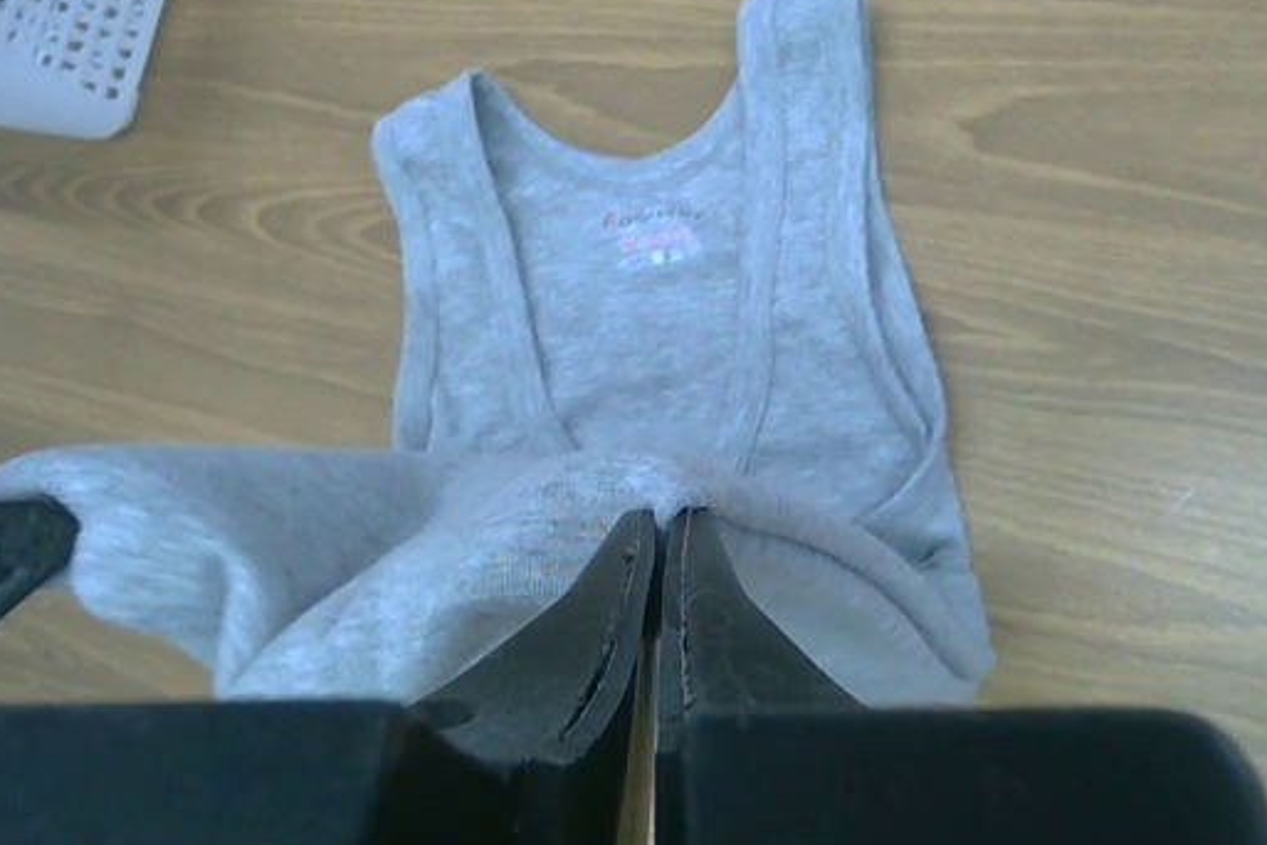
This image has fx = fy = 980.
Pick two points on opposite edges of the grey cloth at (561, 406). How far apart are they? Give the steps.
Real size ~ 24.9 cm
Edges: (69, 505), (924, 334)
Size in the image = sqrt((924 - 69)**2 + (505 - 334)**2) = 872 px
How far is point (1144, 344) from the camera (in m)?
0.314
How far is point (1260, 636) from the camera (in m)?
0.293
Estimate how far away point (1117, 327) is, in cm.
31.7
